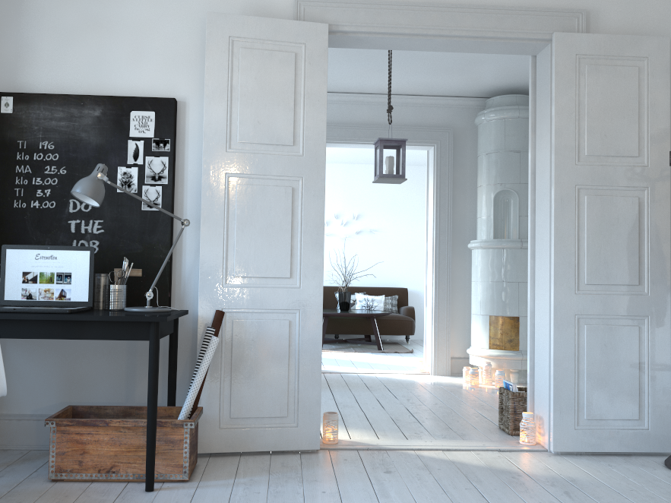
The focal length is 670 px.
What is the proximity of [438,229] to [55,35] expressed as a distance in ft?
13.7

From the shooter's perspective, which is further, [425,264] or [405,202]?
[405,202]

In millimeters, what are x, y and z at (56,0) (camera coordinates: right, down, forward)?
(-1542, -1388, 3683)

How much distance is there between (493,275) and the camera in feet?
20.8

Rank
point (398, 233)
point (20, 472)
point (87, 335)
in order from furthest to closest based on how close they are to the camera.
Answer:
point (398, 233) → point (20, 472) → point (87, 335)

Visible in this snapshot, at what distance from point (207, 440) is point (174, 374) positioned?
1.28ft

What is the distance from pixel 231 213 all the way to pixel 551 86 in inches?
77.3

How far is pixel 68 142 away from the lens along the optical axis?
3.60 m

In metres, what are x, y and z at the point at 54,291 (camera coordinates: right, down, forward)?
(-1.37, 0.19, 3.25)

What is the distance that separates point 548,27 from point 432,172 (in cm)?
314

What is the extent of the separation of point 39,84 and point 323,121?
1573 millimetres

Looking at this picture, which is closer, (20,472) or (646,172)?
(20,472)

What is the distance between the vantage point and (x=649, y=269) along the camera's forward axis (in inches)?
149

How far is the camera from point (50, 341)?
3.61 metres

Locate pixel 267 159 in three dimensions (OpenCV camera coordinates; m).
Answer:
(-0.37, -0.50, 3.61)

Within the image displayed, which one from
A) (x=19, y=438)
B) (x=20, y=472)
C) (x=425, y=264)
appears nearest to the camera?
(x=20, y=472)

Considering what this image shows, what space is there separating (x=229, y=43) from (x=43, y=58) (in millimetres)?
1044

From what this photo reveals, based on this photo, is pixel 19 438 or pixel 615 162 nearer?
pixel 19 438

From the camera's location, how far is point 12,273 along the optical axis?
3234mm

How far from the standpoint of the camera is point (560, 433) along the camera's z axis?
3713 mm

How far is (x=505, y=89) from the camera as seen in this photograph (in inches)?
258

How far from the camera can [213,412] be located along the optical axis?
3.50 m

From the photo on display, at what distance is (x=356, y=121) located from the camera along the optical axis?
270 inches
